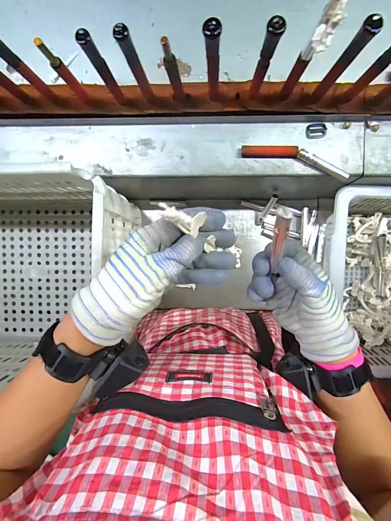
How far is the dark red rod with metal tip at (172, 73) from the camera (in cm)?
37.3
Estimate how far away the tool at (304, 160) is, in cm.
45.5
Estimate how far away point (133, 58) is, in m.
0.361
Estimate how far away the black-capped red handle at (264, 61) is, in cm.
36.3
